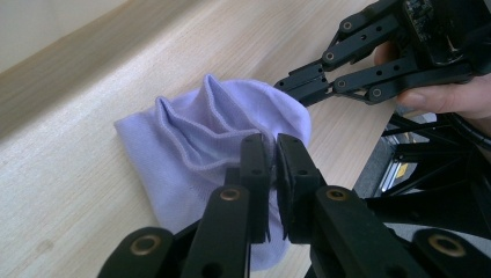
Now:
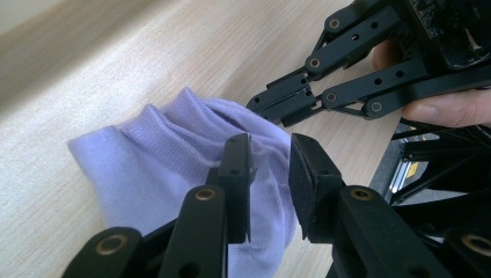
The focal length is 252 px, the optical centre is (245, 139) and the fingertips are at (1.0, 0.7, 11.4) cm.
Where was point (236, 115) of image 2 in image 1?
[270, 92]
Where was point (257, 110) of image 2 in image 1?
[283, 91]
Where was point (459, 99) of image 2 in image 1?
[441, 89]
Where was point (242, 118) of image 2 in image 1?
[275, 95]
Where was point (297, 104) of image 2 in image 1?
[313, 88]
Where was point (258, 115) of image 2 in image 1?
[286, 93]
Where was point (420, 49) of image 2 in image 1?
[413, 49]
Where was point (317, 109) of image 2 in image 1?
[329, 93]
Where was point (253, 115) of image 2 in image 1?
[282, 93]
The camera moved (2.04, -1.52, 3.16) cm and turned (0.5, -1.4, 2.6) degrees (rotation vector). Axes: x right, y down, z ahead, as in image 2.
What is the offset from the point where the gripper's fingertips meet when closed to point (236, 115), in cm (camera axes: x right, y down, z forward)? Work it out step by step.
Match in image 1: (270, 92)
Lens distortion: small
With the camera's turn undone = (270, 92) rotated by (-0.5, 1.4, -2.6) degrees = (274, 93)
Shift in x = 274 − 236 = 38 px
Pixels from centre = 274 − 245 = 29 px
Depth = (focal length × move right − pixels from centre × move ahead) / shift = (252 × 2.04 − 29 × 3.16) / 38 = (514.08 − 91.64) / 38 = 422.44 / 38 = 11.1 cm
Right of the camera = (x − centre x) × depth / focal length = (236 − 245) × 11.1 / 252 = -0.4 cm
Down from the camera = (y − centre y) × depth / focal length = (115 − 139) × 11.1 / 252 = -1.1 cm
From the fingertips = (right, down, depth) − fingertips = (-0.4, -1.1, 11.1) − (1.0, 0.7, 11.4) = (-1.4, -1.8, -0.3) cm
Would the fingertips close on that exact spot? maybe
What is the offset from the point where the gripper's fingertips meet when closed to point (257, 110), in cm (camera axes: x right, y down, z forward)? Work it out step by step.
Match in image 1: (283, 91)
Lens distortion: small
With the camera's turn undone = (283, 91) rotated by (-0.5, 1.4, -2.6) degrees = (287, 91)
Shift in x = 287 − 257 = 30 px
Pixels from centre = 287 − 245 = 42 px
Depth = (focal length × move right − pixels from centre × move ahead) / shift = (252 × 2.04 − 42 × 3.16) / 30 = (514.08 − 132.72) / 30 = 381.36 / 30 = 12.7 cm
Right of the camera = (x − centre x) × depth / focal length = (257 − 245) × 12.7 / 252 = 0.6 cm
Down from the camera = (y − centre y) × depth / focal length = (110 − 139) × 12.7 / 252 = -1.5 cm
From the fingertips = (right, down, depth) − fingertips = (0.6, -1.5, 12.7) − (1.0, 0.7, 11.4) = (-0.4, -2.2, 1.3) cm
Would the fingertips close on that exact spot? no
